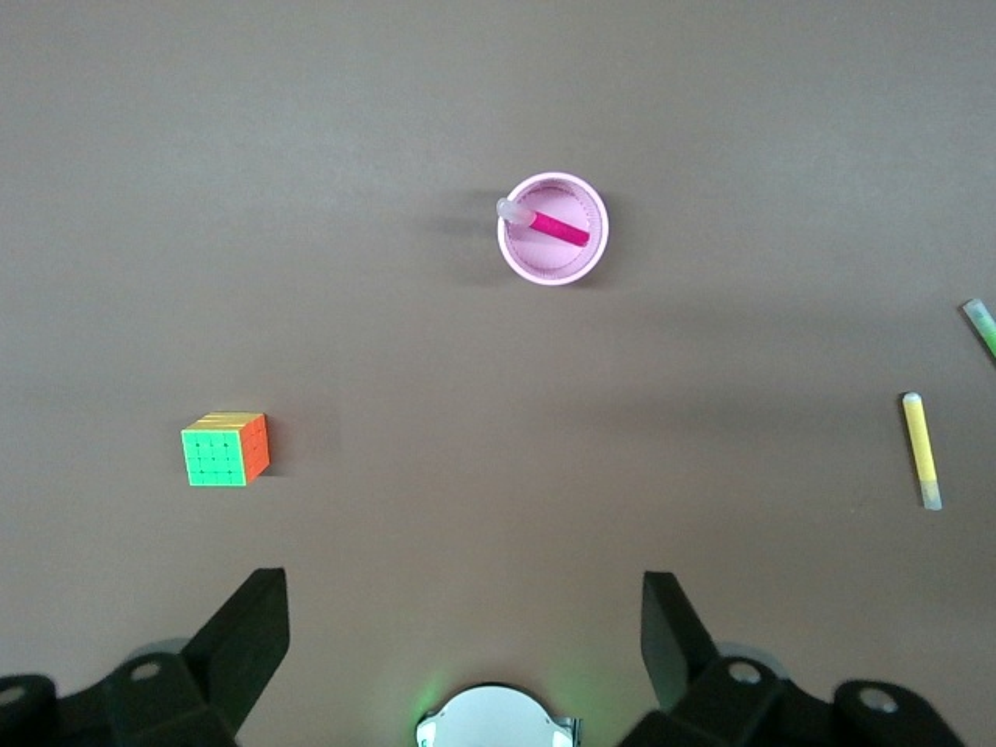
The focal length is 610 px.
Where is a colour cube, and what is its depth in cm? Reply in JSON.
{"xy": [226, 452], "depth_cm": 58.8}
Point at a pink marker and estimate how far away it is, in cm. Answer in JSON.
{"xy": [517, 213], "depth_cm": 47.8}
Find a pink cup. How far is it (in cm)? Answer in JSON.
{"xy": [540, 257], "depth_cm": 58.3}
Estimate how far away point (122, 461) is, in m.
0.660
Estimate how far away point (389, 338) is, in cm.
61.3
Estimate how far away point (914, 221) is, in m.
0.564
